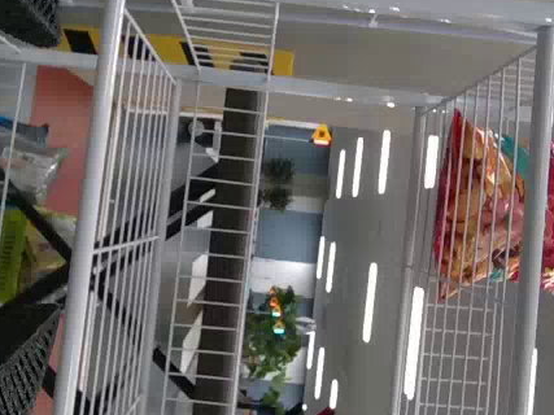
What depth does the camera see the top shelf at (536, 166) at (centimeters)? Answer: Maybe 32.0 cm.
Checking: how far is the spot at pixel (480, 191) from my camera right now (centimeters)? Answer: About 47.3 cm from the camera.
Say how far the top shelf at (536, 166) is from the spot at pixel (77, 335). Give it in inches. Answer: Roughly 11.7 in in a straight line.
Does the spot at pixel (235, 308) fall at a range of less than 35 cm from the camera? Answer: No.
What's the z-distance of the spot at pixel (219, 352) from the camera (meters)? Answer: 0.561 m or so.
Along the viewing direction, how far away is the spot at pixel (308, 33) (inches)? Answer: Depth: 62.1 in.
